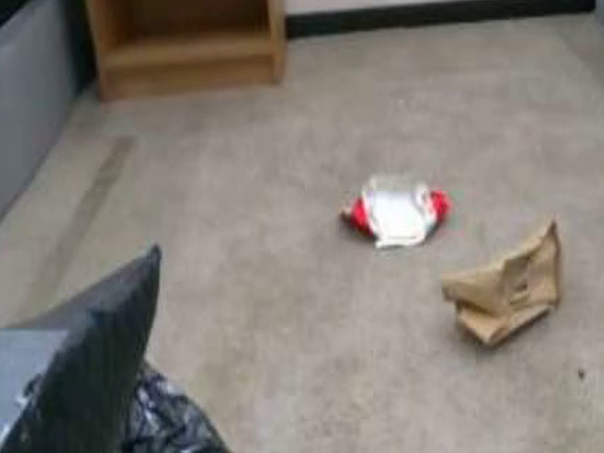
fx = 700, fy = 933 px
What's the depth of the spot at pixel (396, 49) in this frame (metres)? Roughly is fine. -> I'd say 1.74 metres.
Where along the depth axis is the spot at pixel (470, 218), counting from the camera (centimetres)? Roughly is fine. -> Approximately 103 centimetres.
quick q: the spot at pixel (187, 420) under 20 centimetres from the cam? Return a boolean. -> false
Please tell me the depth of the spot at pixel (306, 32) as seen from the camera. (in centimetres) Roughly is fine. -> Maybe 190 centimetres.
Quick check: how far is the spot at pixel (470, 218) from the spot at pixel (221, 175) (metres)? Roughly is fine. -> About 0.45 metres.
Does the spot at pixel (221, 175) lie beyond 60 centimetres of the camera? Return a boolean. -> true
